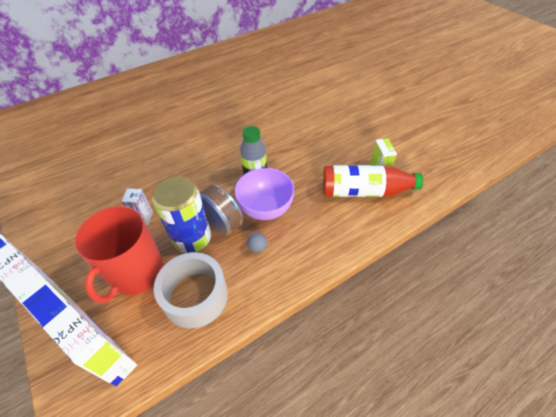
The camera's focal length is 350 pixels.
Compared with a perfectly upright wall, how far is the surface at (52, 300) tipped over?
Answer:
~90 deg
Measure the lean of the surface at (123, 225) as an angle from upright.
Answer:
~1 deg
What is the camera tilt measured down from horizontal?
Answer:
~52 deg
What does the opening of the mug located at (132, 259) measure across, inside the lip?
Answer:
~8.8 centimetres
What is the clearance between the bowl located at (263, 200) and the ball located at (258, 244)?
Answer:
~2.5 centimetres
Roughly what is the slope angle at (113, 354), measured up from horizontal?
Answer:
~90 deg
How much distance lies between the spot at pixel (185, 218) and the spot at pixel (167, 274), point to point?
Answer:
~8.7 centimetres
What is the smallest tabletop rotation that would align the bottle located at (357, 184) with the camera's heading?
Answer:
~87 deg
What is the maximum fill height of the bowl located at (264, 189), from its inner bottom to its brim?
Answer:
~4.7 centimetres
